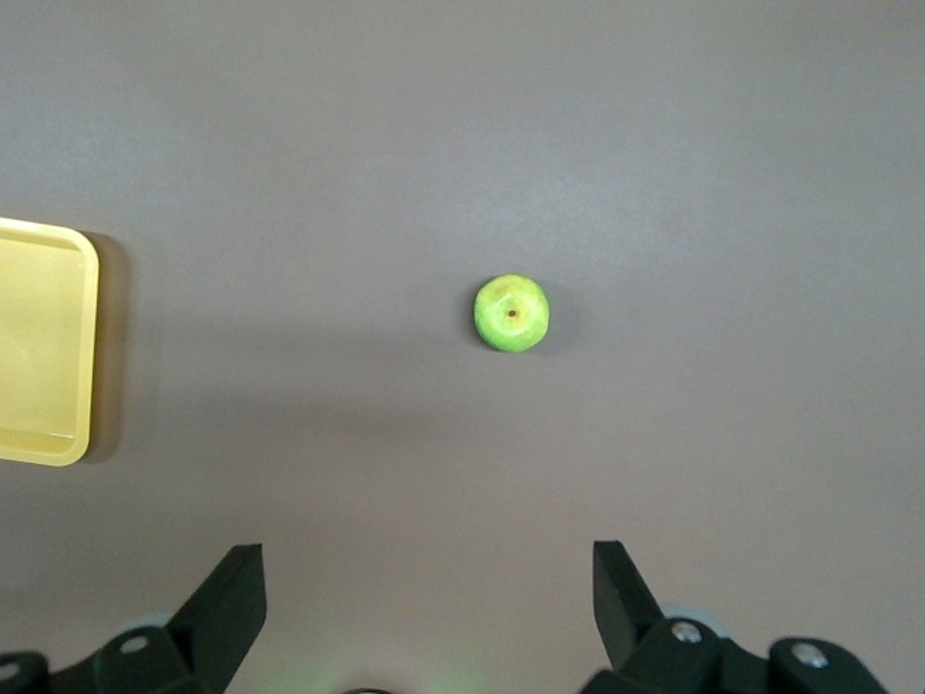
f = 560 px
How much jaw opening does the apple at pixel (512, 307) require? 73 millimetres
